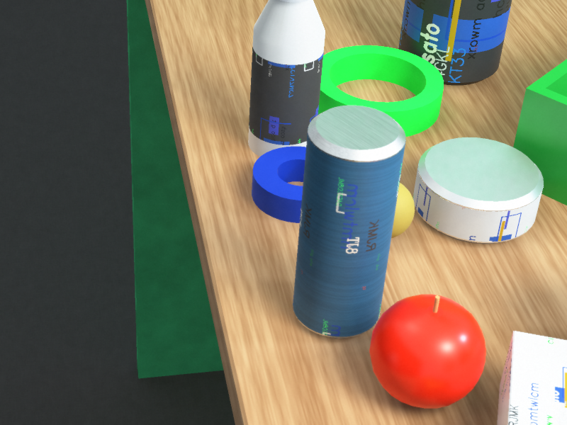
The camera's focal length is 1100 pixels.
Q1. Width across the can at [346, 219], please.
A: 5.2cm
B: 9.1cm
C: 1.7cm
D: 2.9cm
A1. A

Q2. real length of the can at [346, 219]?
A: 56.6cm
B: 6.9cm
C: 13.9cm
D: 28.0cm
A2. C

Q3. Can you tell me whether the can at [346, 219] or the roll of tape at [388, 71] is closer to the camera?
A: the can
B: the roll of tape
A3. A

